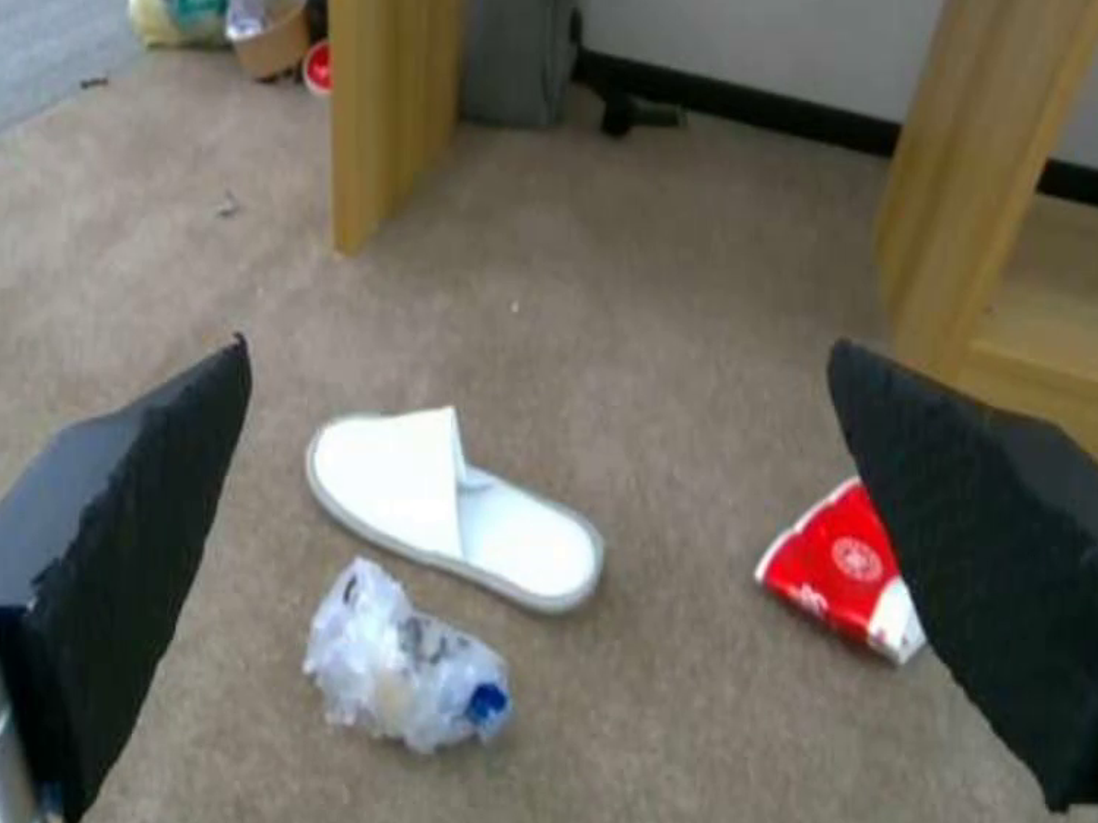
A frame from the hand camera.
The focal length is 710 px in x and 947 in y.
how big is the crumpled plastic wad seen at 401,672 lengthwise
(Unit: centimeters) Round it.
14
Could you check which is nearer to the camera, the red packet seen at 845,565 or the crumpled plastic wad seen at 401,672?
crumpled plastic wad
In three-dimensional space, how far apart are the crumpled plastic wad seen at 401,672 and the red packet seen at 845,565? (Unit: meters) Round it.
0.37
